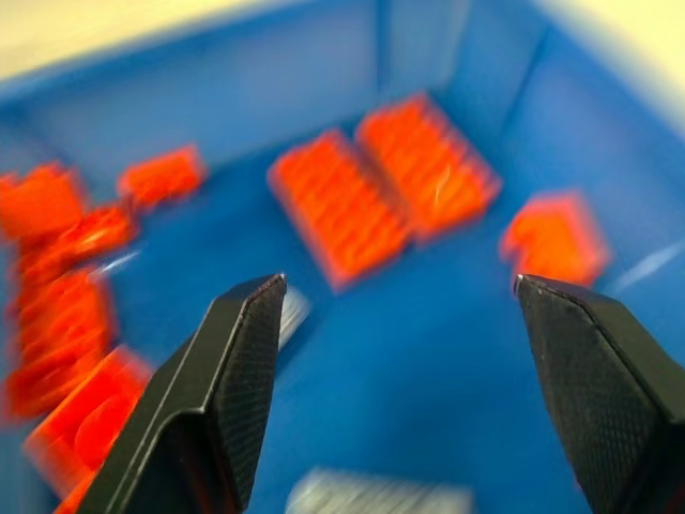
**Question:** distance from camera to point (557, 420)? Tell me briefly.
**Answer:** Point (557, 420) sits 8.4 centimeters from the camera.

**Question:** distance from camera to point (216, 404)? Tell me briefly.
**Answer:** Point (216, 404) sits 6.1 centimeters from the camera.

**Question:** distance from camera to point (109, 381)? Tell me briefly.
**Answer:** Point (109, 381) sits 13.8 centimeters from the camera.

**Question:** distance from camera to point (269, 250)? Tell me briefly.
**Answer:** Point (269, 250) sits 17.8 centimeters from the camera.

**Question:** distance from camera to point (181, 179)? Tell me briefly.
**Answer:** Point (181, 179) sits 19.0 centimeters from the camera.

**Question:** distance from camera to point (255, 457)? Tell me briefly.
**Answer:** Point (255, 457) sits 7.4 centimeters from the camera.

